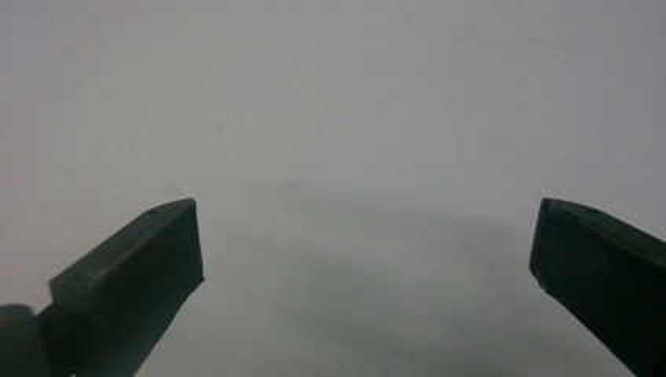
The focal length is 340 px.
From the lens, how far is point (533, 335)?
0.111 meters

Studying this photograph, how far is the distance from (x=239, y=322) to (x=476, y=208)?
0.103 meters

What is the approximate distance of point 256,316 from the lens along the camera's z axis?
0.408 ft

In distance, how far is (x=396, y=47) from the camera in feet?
0.684

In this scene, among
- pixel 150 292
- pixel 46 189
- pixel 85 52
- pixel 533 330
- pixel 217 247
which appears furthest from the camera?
pixel 85 52

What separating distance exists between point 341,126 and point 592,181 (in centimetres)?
11.3

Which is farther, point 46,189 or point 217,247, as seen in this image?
point 46,189

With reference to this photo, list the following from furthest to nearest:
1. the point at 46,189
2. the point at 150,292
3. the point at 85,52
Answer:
the point at 85,52
the point at 46,189
the point at 150,292

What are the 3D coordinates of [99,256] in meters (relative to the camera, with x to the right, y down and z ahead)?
(-0.043, 0.013, 0.062)

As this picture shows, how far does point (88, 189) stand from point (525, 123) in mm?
217

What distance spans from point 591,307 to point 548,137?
107 mm

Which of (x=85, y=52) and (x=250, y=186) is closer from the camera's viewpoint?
(x=250, y=186)

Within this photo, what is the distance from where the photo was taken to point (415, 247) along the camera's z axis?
13.4 centimetres

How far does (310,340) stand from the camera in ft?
0.386

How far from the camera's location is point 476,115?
6.70 inches

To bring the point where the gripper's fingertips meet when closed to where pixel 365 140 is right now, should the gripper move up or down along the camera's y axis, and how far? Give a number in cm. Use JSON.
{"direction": "up", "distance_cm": 3.0}

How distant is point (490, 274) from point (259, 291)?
3.38 inches

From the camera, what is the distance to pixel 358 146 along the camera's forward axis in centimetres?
16.6

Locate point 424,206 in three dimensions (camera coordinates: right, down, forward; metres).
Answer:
(0.039, 0.008, 0.143)

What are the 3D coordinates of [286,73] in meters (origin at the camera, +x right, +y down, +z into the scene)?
(-0.028, -0.070, 0.206)

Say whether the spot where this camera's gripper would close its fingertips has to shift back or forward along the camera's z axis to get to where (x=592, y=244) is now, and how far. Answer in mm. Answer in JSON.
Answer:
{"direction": "back", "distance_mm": 40}

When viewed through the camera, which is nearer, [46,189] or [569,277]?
[569,277]

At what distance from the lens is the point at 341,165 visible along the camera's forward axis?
0.161 metres

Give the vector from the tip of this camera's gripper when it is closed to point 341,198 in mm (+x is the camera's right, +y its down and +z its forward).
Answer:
(-5, -2, 38)

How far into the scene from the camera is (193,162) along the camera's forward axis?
17.2 cm

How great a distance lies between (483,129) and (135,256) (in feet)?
0.506

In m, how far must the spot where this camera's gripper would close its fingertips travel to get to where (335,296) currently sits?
0.037
